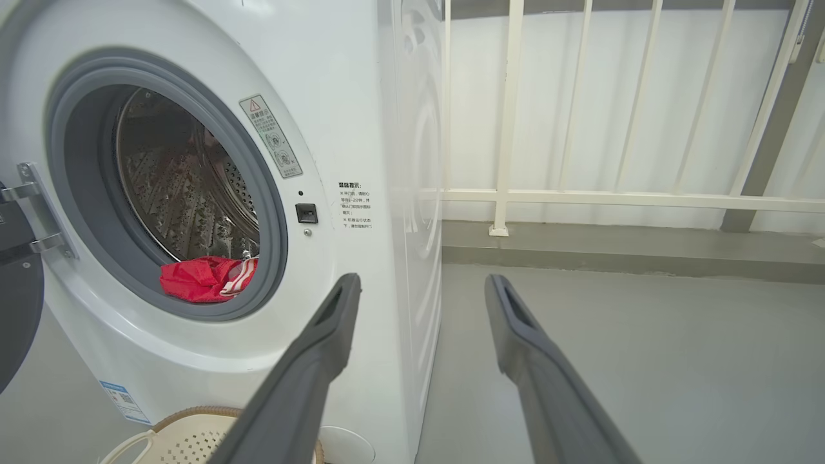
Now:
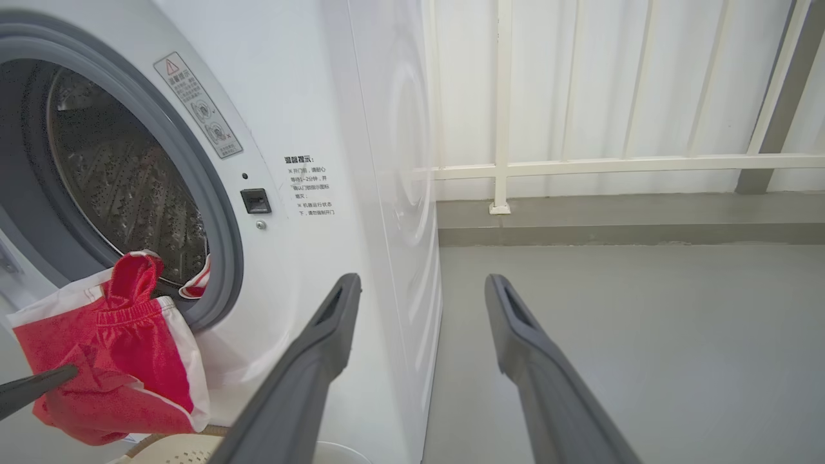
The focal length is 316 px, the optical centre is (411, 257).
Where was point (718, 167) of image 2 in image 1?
[705, 205]
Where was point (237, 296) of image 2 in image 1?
[275, 291]
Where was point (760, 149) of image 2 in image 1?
[742, 192]
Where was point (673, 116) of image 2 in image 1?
[663, 156]
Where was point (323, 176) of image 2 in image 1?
[367, 199]
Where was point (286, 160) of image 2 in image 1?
[340, 184]
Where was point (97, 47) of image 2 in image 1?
[192, 83]
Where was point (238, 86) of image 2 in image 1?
[310, 128]
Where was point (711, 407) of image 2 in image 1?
[682, 423]
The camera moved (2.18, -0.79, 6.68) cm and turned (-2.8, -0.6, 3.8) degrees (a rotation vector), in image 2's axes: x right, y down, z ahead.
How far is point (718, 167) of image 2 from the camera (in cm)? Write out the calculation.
Same point in image 1: (705, 205)
Lens distortion: too large to triangulate
Depth by eye ≈ 102.2 cm
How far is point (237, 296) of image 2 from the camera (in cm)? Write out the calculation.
Same point in image 1: (275, 291)
Lens distortion: small
Corrected for the turn = (275, 291) rotated by (2.8, 0.6, -3.8) degrees = (282, 284)
Disparity in x = 282 - 237 = 45 px
Pixels from centre = 282 - 411 = -129 px
Depth = (focal length * move right - pixels from centre * move ahead) / disparity = (316 * 2.18 - (-129) * 6.68) / 45 = (688.88 - (-861.72)) / 45 = 1550.6 / 45 = 34.5 cm
